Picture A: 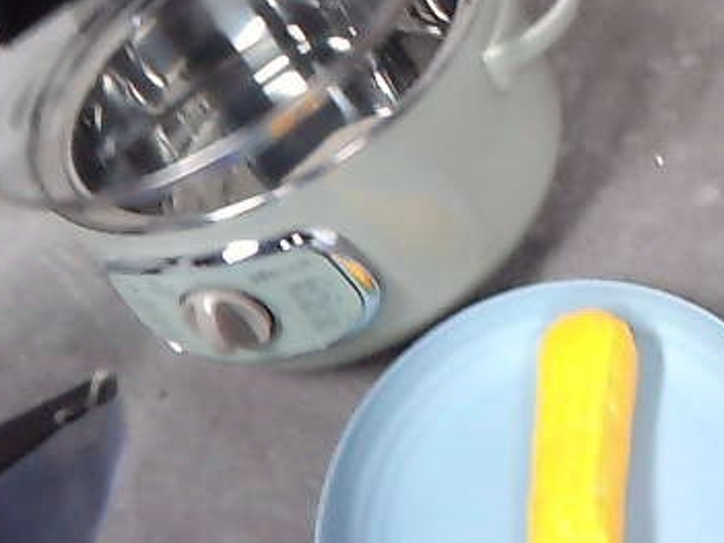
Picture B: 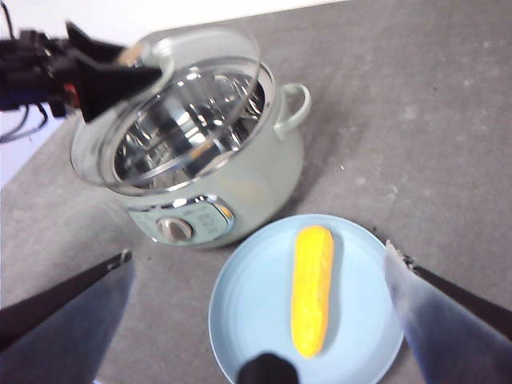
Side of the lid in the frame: left.
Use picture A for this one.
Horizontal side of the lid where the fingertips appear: right
